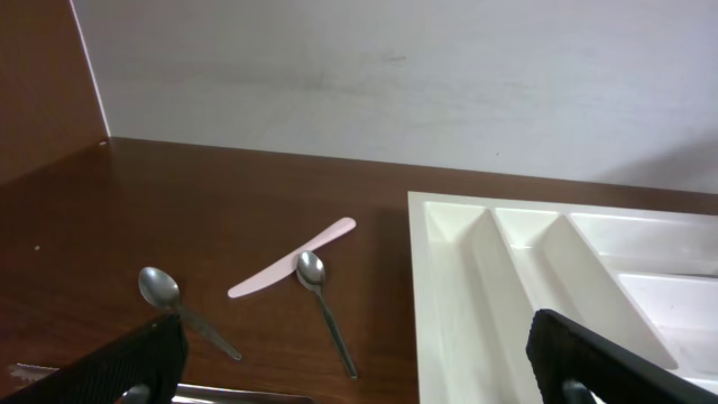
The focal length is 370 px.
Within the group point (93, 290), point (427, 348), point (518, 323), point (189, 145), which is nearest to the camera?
point (427, 348)

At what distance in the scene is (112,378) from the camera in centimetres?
6.9

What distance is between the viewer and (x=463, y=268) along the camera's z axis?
39.0 centimetres

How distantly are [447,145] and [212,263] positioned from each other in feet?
1.31

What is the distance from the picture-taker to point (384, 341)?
0.30 meters

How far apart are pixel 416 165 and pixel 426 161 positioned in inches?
0.72

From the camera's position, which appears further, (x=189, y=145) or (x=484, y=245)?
(x=189, y=145)

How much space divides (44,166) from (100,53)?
209 mm

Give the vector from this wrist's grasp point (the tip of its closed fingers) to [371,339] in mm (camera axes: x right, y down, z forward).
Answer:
(10, 80, 207)

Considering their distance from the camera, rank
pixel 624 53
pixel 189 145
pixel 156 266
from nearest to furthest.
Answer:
pixel 156 266, pixel 624 53, pixel 189 145

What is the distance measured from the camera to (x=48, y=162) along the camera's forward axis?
0.57m

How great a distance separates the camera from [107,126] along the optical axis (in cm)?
66.8

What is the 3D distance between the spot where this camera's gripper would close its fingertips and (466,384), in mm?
220

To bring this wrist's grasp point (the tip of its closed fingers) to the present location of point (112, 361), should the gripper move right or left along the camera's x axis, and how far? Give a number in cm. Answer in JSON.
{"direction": "left", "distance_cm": 4.7}

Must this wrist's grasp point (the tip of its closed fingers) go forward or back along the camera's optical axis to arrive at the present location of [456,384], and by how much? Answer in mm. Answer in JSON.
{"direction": "forward", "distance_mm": 177}

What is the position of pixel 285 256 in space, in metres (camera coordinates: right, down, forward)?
(-0.080, 0.057, 0.388)

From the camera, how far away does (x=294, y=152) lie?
25.09 inches

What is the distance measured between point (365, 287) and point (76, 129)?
1.927ft

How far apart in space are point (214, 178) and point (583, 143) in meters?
0.57

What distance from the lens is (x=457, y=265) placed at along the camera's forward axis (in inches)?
15.49

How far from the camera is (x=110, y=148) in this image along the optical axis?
628 millimetres

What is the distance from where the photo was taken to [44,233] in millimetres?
407

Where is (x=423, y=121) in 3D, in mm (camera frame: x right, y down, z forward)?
(100, -130, 584)

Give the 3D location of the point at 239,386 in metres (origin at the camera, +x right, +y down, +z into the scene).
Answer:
(-0.087, 0.132, 0.260)

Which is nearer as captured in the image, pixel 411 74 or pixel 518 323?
pixel 518 323

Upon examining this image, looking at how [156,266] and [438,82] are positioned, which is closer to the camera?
[156,266]

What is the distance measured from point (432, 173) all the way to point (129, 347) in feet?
1.80
